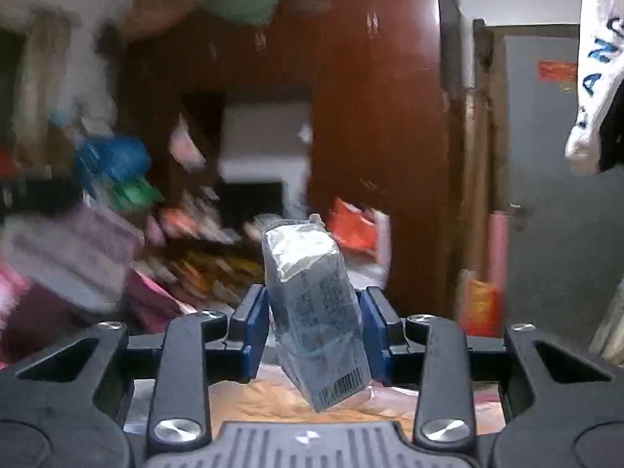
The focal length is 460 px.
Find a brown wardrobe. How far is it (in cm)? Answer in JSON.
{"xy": [370, 121], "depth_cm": 246.3}
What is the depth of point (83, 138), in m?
3.29
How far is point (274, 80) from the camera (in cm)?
279.0
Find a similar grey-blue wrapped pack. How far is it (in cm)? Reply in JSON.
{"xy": [313, 312], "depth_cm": 12.2}
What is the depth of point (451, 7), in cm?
255.5
